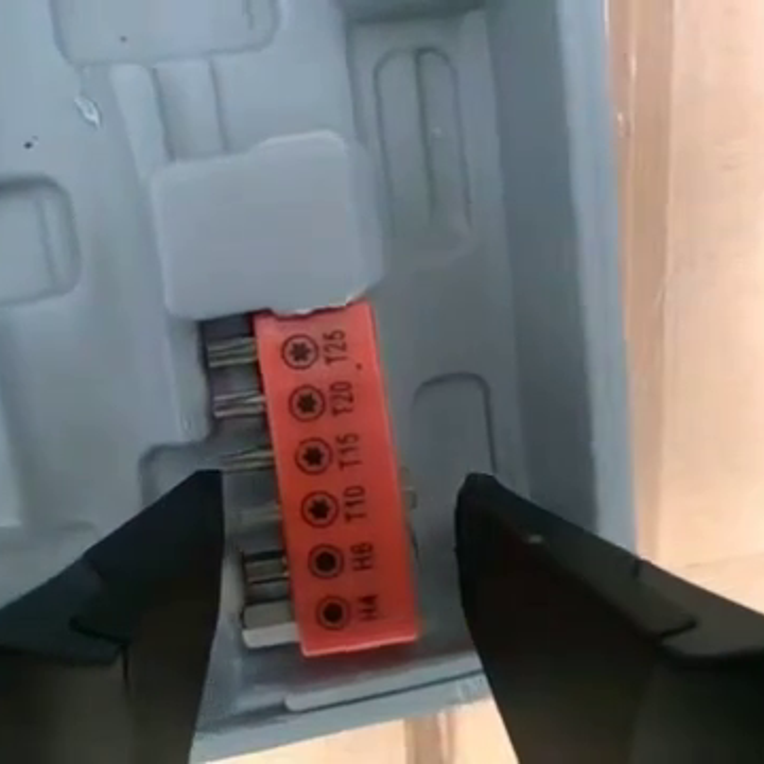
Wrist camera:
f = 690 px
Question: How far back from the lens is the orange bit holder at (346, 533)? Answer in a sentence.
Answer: The depth is 100 mm.

